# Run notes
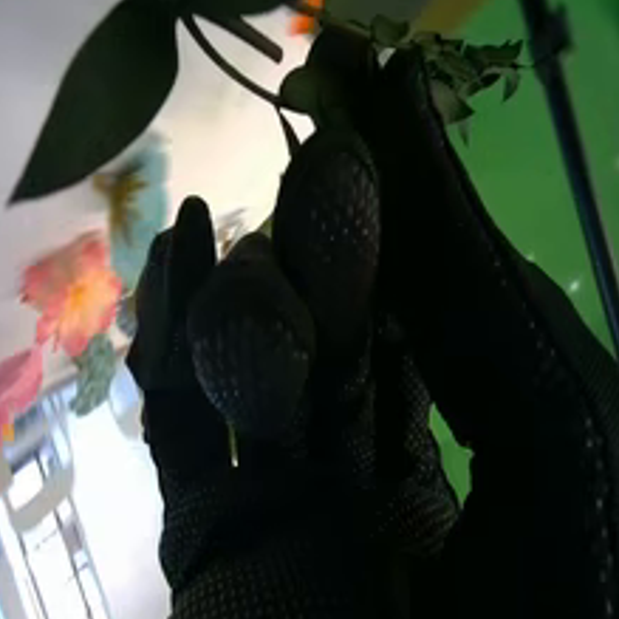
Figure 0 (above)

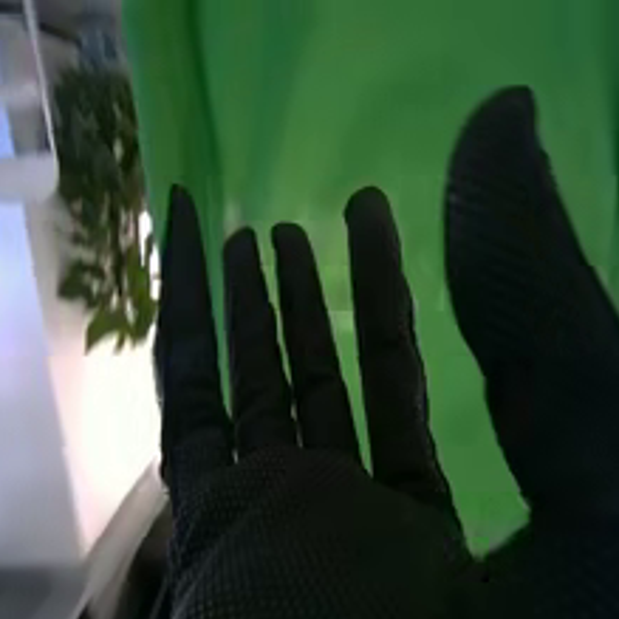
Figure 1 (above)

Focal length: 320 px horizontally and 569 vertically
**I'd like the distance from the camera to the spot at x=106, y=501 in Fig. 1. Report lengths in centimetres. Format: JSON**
{"answer_cm": 283.7}

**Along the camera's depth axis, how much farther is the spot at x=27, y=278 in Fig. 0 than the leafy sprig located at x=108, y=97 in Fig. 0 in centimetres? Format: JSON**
{"answer_cm": 4.1}

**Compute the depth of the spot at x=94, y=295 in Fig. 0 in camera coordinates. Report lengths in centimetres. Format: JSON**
{"answer_cm": 17.1}

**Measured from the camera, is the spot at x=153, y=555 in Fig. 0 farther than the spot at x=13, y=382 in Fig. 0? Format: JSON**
{"answer": true}

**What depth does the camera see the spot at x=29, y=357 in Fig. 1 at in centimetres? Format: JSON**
{"answer_cm": 236.2}

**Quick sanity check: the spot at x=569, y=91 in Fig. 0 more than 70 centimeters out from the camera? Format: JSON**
{"answer": false}

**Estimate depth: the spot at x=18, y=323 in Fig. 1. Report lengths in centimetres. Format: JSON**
{"answer_cm": 232.8}

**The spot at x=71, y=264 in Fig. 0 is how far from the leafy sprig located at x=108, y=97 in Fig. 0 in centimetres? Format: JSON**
{"answer_cm": 7.3}

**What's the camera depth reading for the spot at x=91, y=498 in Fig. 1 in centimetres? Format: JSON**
{"answer_cm": 269.0}

